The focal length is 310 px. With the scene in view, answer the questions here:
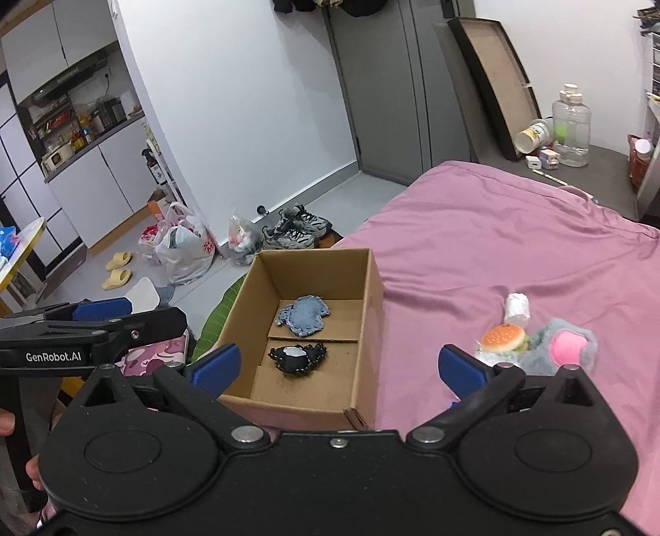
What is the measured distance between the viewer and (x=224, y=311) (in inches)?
45.69

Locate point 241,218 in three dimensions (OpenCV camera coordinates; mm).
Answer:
(-420, -232, 1286)

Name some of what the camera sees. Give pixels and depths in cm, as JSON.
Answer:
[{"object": "grey-pink plush", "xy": [564, 347], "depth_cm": 22.9}, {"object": "open cardboard box", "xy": [331, 313], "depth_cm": 42.7}, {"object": "burger plush", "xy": [501, 337], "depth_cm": 29.9}]

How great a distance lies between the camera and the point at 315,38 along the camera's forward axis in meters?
1.207

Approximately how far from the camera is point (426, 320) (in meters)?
0.388

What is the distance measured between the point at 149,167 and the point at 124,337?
1.551 m

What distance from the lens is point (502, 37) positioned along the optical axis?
69.5 centimetres

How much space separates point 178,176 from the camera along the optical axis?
1182 mm

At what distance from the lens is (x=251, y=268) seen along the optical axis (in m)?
0.389

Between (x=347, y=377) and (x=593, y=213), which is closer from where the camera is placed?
(x=347, y=377)

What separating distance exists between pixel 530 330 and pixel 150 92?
1.351 m

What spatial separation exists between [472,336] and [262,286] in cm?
28.4

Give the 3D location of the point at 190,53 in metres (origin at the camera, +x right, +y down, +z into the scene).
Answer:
(-0.592, -0.874, 0.896)

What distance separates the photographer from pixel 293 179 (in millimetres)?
1520

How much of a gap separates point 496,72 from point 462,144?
0.496 m

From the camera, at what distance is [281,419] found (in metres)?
0.281

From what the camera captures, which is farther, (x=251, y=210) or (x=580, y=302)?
(x=251, y=210)

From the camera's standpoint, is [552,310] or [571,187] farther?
[571,187]
